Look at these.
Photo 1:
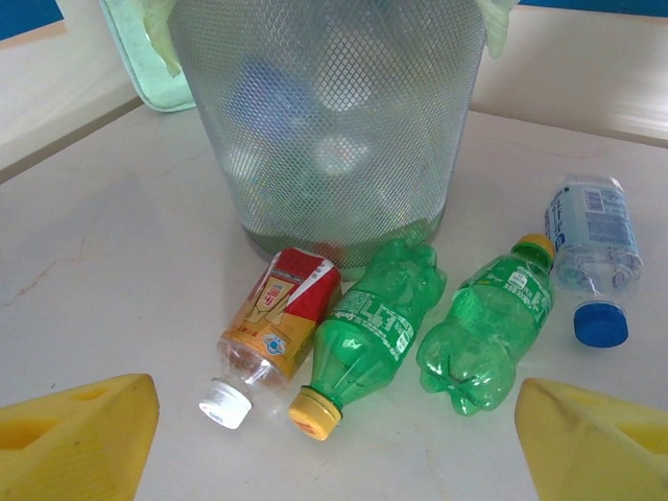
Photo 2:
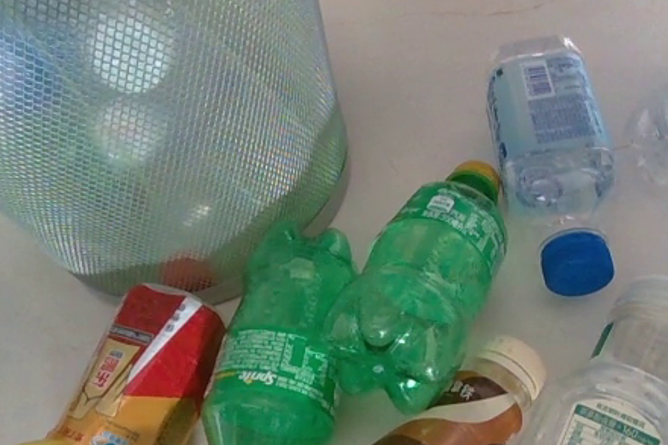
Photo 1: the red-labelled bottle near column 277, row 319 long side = 5.3 in
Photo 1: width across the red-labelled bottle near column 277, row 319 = 2.2 in
